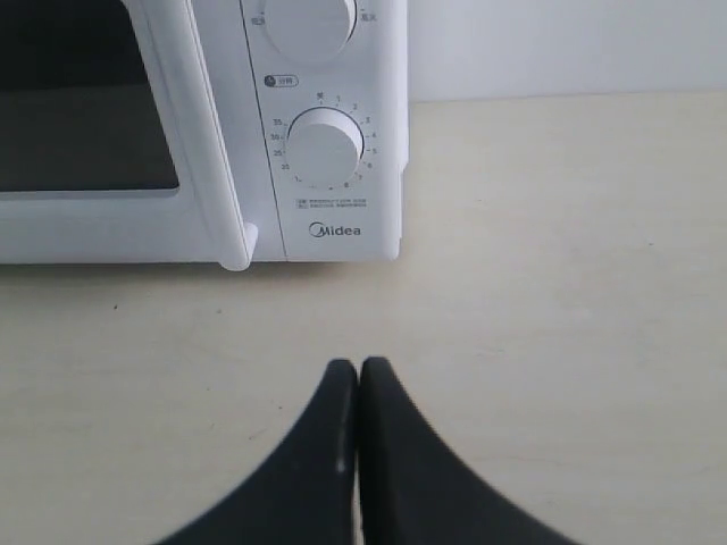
**Looking at this photo, is the surface at x=680, y=19 or the surface at x=123, y=61 farther from where the picture was taken?**
the surface at x=680, y=19

**I want to know how far the surface at x=585, y=164 is from the camera. Use mm.**
about 520 mm

**What's the as-the-crow-flies distance from the surface at x=512, y=452 to the surface at x=123, y=61? Use mm.**
about 294 mm

